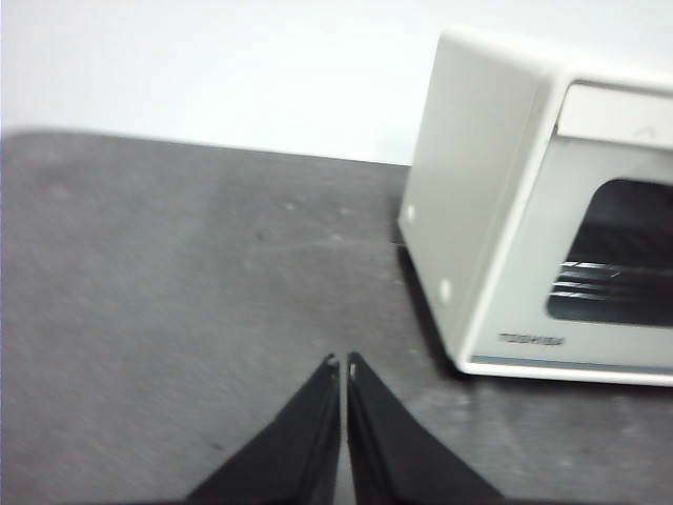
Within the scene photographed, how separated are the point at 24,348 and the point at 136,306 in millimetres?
72

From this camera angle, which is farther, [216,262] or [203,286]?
[216,262]

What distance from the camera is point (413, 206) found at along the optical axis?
43.2cm

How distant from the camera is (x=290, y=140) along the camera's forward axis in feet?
2.34

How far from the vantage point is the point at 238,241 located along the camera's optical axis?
1.501 feet

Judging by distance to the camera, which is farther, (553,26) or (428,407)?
(553,26)

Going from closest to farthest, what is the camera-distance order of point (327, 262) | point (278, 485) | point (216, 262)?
point (278, 485)
point (216, 262)
point (327, 262)

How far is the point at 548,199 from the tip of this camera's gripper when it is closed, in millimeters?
166

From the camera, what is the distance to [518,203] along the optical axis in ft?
0.79

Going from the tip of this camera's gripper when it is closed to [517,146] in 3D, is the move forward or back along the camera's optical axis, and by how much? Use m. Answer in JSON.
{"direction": "forward", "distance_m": 0.117}

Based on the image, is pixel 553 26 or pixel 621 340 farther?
pixel 553 26

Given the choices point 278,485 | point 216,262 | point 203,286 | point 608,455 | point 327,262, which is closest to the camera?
point 278,485

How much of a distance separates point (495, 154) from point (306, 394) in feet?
0.68

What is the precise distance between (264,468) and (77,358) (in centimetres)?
27.3

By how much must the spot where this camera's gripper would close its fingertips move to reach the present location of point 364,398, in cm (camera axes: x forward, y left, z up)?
(-2.9, -0.3, 0.1)

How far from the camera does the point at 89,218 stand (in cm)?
45.7

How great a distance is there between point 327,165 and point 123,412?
1.599 ft

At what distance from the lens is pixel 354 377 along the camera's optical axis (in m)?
0.10

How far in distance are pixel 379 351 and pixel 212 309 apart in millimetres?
127

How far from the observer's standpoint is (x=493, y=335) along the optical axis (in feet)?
0.94

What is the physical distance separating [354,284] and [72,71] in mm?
513

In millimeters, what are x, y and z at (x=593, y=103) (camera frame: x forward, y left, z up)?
(217, -112, 67)

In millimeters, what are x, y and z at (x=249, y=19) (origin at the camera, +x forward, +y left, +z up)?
(630, 124, 307)

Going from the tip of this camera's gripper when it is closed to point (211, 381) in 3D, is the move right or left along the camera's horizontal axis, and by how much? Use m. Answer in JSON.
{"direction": "left", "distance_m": 0.083}

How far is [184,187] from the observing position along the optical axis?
55.3cm

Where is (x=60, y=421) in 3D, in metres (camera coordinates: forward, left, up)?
(0.255, 0.151, -0.090)

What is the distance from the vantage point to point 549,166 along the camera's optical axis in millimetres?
232
